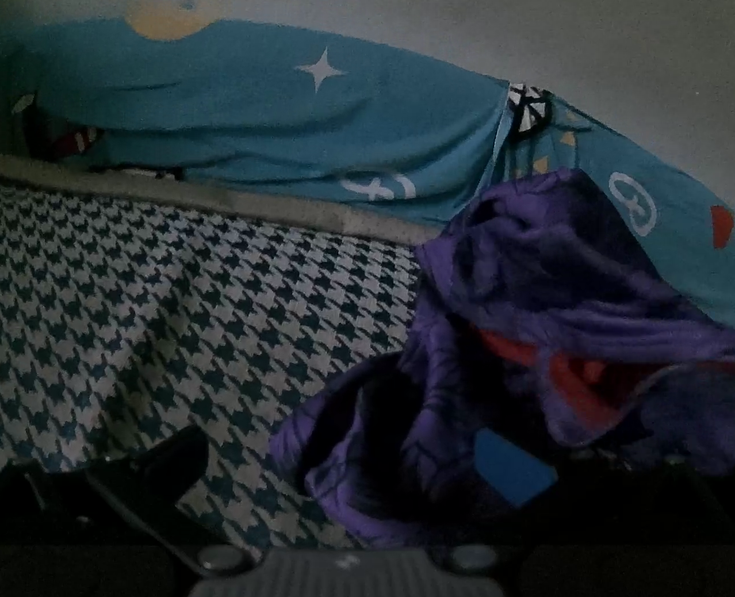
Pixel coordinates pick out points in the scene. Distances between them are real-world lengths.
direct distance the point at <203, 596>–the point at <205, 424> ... 18.6 cm
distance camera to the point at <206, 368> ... 24.4 cm
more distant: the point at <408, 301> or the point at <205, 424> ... the point at <408, 301>
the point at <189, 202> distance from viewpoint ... 36.1 cm
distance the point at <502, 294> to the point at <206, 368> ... 17.7 cm
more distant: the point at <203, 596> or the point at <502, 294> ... the point at <502, 294>
